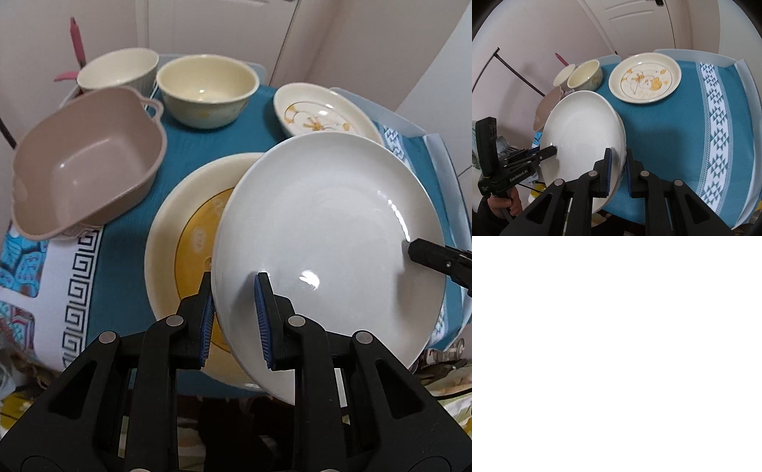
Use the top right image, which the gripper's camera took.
The distance between the camera and the point at x=629, y=114 comes out to 219 millimeters.
The camera is separated from the large plain white plate at x=582, y=131 by 163 millimeters.
Measured from the camera, the table at x=671, y=127 is 175 millimeters away.
The depth at the point at x=587, y=177 is 72 millimeters.
The distance from the camera to the point at x=667, y=168 is 147 millimeters.
